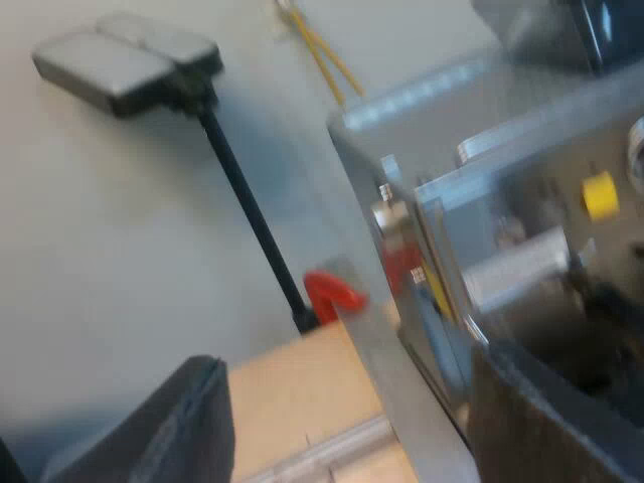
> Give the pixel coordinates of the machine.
503,201
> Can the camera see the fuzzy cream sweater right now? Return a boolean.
False
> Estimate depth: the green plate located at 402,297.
I can't tell, because I don't see any green plate.
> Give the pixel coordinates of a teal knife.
I'd need a view that shows the teal knife, and this one doesn't.
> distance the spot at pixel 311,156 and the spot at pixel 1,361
distance from the spot at pixel 311,156 to the spot at pixel 1,361 is roughly 73.4 cm
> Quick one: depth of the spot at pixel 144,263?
From the lens, the spot at pixel 144,263 is about 118.9 cm away.
